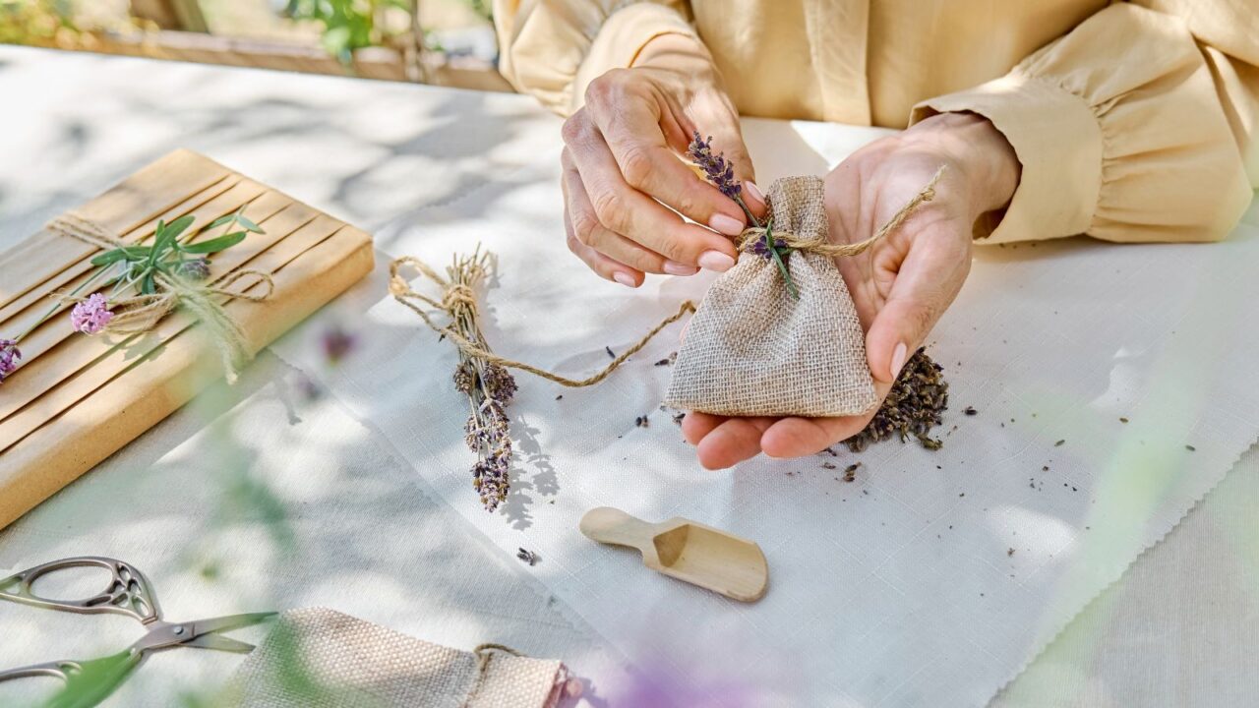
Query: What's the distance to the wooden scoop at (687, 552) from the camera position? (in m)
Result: 0.562 m
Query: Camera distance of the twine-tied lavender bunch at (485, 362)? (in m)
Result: 0.644 m
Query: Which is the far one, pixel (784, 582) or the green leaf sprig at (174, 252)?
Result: The green leaf sprig at (174, 252)
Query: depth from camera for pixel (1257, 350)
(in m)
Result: 0.630 m
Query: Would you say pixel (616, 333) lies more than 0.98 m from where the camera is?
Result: No
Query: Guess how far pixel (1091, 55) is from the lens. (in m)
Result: 0.683 m
